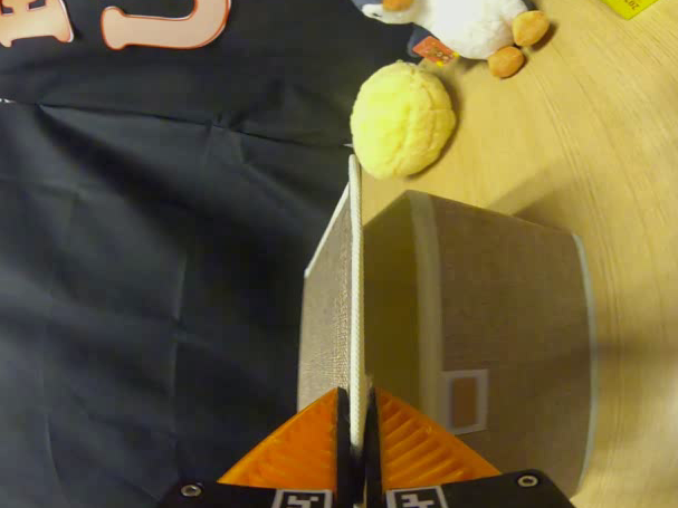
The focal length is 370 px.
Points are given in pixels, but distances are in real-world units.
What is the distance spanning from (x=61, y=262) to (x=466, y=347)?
104.0cm

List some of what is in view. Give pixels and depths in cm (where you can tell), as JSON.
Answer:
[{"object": "yellow textured ball", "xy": [402, 118], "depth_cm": 42.5}, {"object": "brown fabric storage box", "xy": [506, 316], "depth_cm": 20.0}, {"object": "wooden table", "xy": [662, 160]}, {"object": "plush penguin", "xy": [456, 9], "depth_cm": 30.6}]

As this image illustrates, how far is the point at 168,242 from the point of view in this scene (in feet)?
3.008

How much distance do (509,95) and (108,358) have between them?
3.444 ft

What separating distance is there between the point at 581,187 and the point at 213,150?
0.939m

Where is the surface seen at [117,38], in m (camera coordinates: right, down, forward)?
(-0.547, -0.592, 0.619)

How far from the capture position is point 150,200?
3.028 feet

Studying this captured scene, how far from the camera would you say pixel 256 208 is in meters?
1.010

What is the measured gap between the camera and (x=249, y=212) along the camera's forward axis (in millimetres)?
1007

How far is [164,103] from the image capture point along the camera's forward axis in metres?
0.892

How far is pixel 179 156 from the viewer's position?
941 mm

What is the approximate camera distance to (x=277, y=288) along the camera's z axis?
0.994m

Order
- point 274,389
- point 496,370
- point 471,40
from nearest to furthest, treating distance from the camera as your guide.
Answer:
point 496,370, point 471,40, point 274,389

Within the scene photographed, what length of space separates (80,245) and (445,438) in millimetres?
1049

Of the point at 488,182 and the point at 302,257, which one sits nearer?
the point at 488,182

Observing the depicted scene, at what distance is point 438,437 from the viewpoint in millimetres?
102

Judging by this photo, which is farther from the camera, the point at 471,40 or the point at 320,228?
the point at 320,228

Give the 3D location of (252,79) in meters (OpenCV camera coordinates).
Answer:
(-0.228, -0.517, 0.838)
